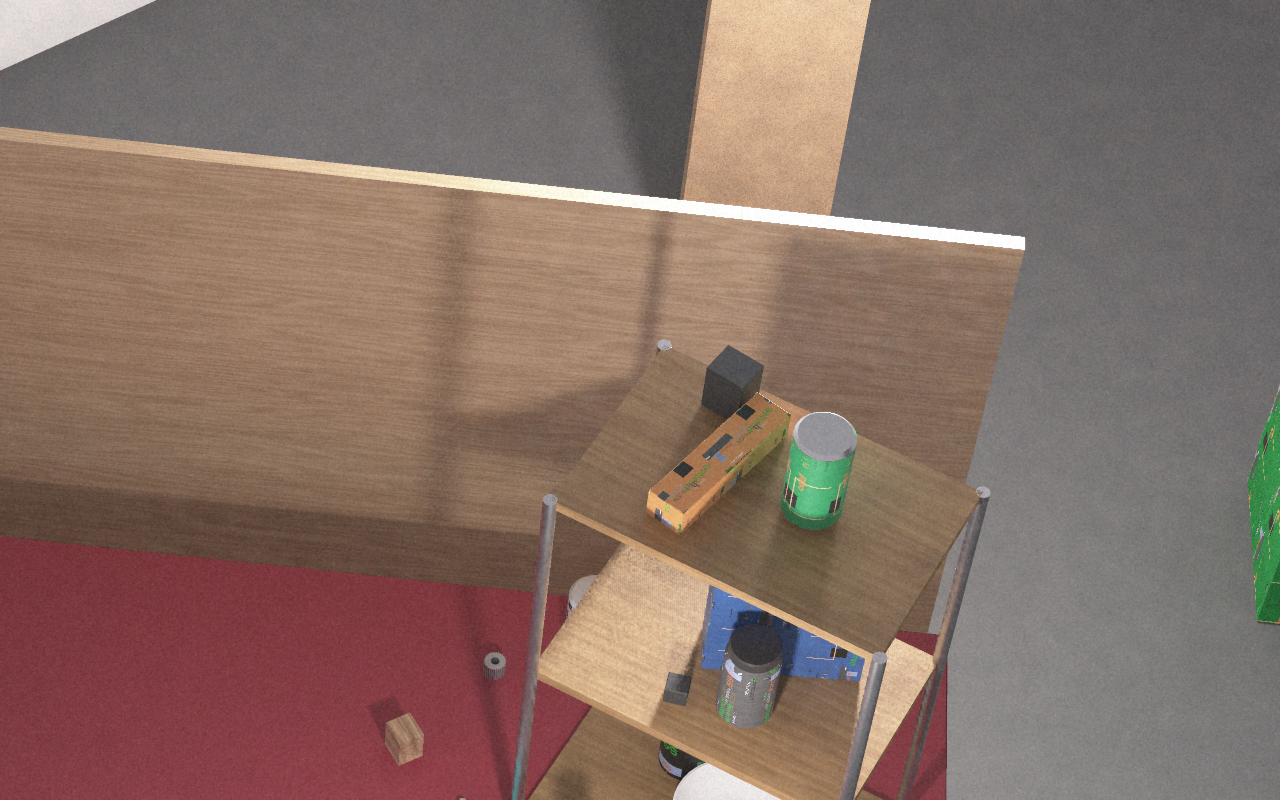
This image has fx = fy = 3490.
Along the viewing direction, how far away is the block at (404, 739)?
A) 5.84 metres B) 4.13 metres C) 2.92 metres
B
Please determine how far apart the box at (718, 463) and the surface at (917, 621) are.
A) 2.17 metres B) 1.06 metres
B
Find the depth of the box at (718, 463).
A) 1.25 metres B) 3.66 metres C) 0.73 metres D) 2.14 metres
B
